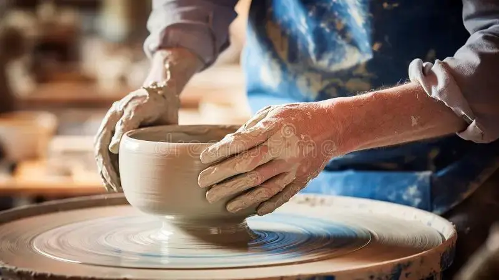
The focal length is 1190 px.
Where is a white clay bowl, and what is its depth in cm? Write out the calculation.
Location: (173, 174)
Opposite edges: (126, 133), (235, 224)
Span in pixels = √((235 - 126)² + (224 - 133)²) = 142 px
True span ≈ 17.0 cm
Distance = focal length × true span / span in pixels = 1190 × 17.0 / 142 = 142.5 cm
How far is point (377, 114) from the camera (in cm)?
148.1
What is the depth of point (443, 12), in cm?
166.7
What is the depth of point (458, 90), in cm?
148.3
